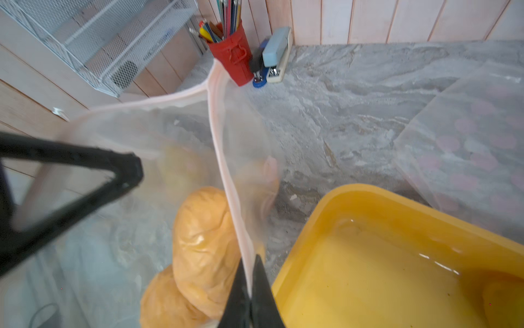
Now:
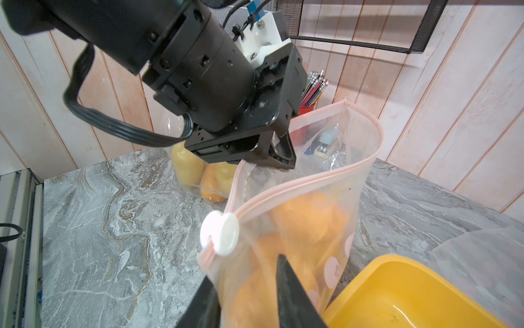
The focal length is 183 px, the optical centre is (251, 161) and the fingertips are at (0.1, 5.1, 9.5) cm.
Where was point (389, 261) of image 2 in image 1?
[335, 196]
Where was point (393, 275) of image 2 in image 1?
[346, 201]
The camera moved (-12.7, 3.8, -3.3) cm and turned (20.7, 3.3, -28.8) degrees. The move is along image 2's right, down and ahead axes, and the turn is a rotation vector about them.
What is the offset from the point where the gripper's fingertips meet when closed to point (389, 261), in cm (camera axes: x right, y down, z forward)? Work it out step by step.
In image 1: (335, 196)
Lens distortion: small
With the camera's turn undone = (335, 196) rotated by (-20.7, -3.3, 28.8) degrees = (288, 312)
Shift in x = 288 - 389 = -101 px
Pixels from centre = 288 - 251 = 37 px
Depth = (focal length * move right - pixels from centre * move ahead) / shift = (183 * (-12.7) - 37 * (-3.3)) / (-101) = (-2324.1 - (-122.1)) / (-101) = -2202 / (-101) = 21.8 cm
Right of the camera ~ 16.5 cm
Down from the camera ~ 11.0 cm
Offset = (right, down, depth) - fingertips = (16.5, 11.0, 21.8) - (0.1, 5.1, 9.5) = (16.4, 5.9, 12.3) cm
If I closed now, would that point be between the fingertips? no
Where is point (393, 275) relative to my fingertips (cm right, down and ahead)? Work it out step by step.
In image 1: (346, 201)
Lens distortion: small
With the camera's turn undone = (346, 201) rotated by (-20.7, -3.3, 28.8) degrees = (297, 325)
Shift in x = 297 - 393 = -96 px
Pixels from centre = 297 - 251 = 46 px
Depth = (focal length * move right - pixels from centre * move ahead) / shift = (183 * (-12.7) - 46 * (-3.3)) / (-96) = (-2324.1 - (-151.8)) / (-96) = -2172.3 / (-96) = 22.6 cm
Right of the camera ~ 17.7 cm
Down from the camera ~ 13.1 cm
Offset = (right, down, depth) - fingertips = (17.7, 13.1, 22.6) - (0.1, 5.1, 9.5) = (17.6, 8.0, 13.1) cm
If I closed now, would that point be between the fingertips? no
